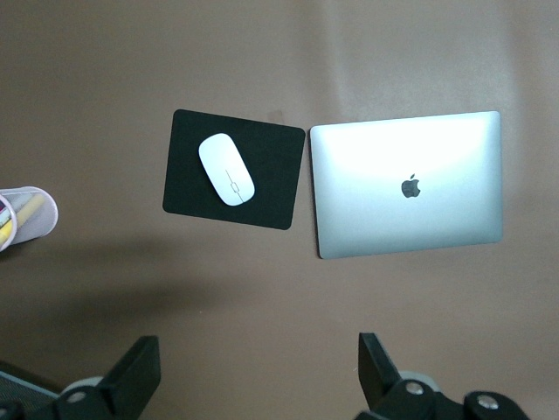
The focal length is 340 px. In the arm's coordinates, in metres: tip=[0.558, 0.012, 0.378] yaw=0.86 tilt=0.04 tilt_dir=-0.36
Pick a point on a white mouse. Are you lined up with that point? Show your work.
White mouse: at (222, 161)
Spot straight below the gripper: (272, 222)
Offset right in the picture ≈ -0.073 m
Offset up in the picture ≈ 0.097 m
Picture right, in the arm's axes = (cos(yaw), sin(yaw)) = (cos(0.86), sin(0.86)) = (0.652, 0.758)
Picture up, in the arm's axes = (-sin(yaw), cos(yaw)) = (-0.758, 0.652)
Move = offset right · picture right + offset up · picture up = -0.073 · (0.652, 0.758) + 0.097 · (-0.758, 0.652) = (-0.121, 0.008) m
New position = tip + move = (0.558, 0.012) + (-0.121, 0.008) = (0.437, 0.020) m
Distance to move = √((-0.121)² + 0.008²) = 0.121 m
Lined up (within 0.02 m)? 0.121 ≥ 0.02, so no
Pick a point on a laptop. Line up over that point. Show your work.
Laptop: at (408, 184)
Spot straight below the gripper: (272, 222)
Offset right in the picture ≈ 0.216 m
Offset up in the picture ≈ 0.058 m
Picture right, in the arm's axes = (cos(yaw), sin(yaw)) = (cos(0.86), sin(0.86)) = (0.652, 0.758)
Picture up, in the arm's axes = (-sin(yaw), cos(yaw)) = (-0.758, 0.652)
Move = offset right · picture right + offset up · picture up = 0.216 · (0.652, 0.758) + 0.058 · (-0.758, 0.652) = (0.097, 0.202) m
New position = tip + move = (0.558, 0.012) + (0.097, 0.202) = (0.655, 0.214) m
Distance to move = √(0.097² + 0.202²) = 0.224 m
Lined up to begin with (within 0.02 m)? 0.224 ≥ 0.02, so no
